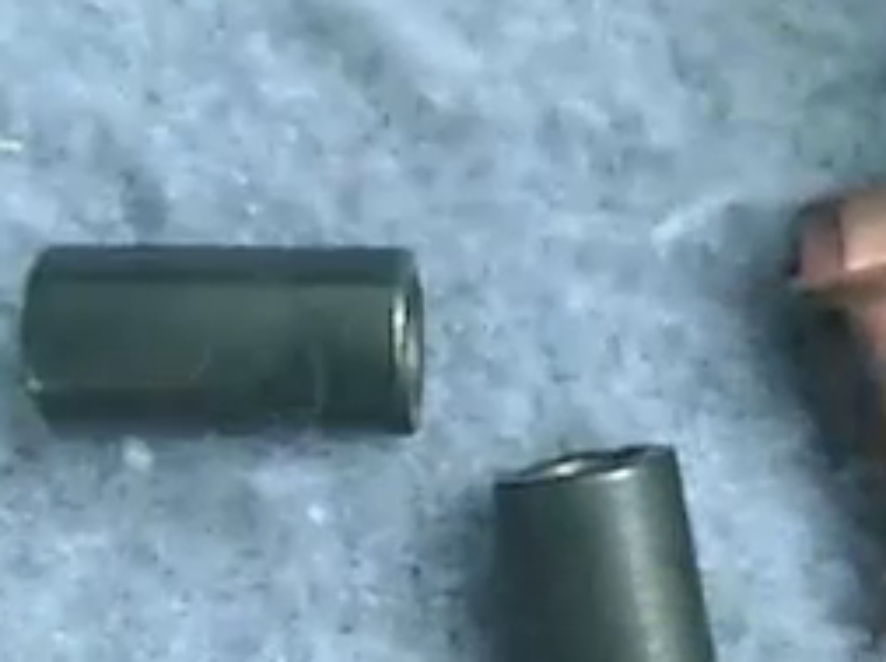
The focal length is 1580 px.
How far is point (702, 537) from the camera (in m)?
0.159
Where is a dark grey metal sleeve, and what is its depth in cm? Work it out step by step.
Pixel: (597, 534)
Opposite edges: (513, 660), (706, 623)
Size in pixels = √((706 - 513)² + (660 - 623)²) = 197 px
Real size ≈ 1.9 cm
Distance = focal length × real size / size in pixels = 1580 × 1.9 / 197 = 15.2 cm
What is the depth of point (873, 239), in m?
0.141
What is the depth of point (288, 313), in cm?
14.1
